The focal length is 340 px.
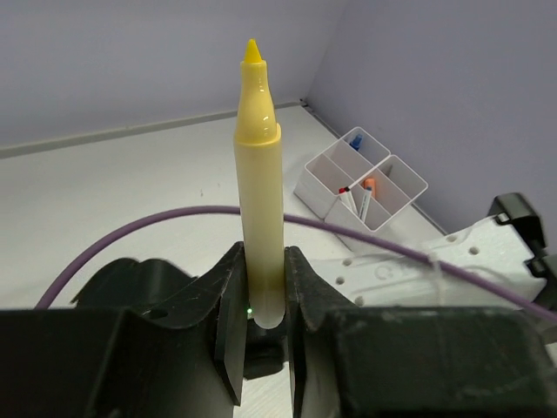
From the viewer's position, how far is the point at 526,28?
24.59 inches

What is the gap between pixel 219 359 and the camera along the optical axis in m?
0.09

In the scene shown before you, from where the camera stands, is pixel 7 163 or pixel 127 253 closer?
pixel 127 253

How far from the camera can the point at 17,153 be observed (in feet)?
1.82

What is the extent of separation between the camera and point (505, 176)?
728 mm

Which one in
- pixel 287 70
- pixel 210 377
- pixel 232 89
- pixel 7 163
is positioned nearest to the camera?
pixel 210 377

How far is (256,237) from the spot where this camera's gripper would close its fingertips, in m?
0.03

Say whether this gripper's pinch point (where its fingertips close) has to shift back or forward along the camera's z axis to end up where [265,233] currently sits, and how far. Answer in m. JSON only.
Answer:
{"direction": "back", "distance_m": 0.032}

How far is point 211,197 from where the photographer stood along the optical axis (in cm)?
63.4

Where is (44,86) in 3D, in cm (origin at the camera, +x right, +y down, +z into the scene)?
(-37.7, -20.3, 53.7)

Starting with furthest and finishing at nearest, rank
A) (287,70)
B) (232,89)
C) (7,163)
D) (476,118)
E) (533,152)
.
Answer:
(287,70) → (232,89) → (476,118) → (533,152) → (7,163)

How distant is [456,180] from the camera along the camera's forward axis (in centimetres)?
80.5

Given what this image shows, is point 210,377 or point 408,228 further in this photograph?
point 408,228

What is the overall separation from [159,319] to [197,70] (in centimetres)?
72.7

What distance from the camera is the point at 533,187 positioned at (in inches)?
27.45

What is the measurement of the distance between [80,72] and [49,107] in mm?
79

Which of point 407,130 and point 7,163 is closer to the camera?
point 7,163

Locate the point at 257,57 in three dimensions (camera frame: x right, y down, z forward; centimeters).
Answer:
(-0.7, -4.3, 9.3)

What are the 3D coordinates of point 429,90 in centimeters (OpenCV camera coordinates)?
(34.4, -28.7, 78.4)

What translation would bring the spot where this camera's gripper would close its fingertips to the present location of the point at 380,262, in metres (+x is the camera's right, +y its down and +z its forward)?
(0.082, 0.021, 0.109)

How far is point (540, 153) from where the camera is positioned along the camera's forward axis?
0.67 metres

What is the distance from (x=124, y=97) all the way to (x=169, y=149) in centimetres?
12.3

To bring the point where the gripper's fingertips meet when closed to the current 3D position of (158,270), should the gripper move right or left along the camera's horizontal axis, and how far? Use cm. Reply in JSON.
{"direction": "left", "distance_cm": 7.8}

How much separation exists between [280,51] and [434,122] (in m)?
0.41

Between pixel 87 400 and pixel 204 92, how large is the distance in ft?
2.63

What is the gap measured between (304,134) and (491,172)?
1.458 feet

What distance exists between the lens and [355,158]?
698 millimetres
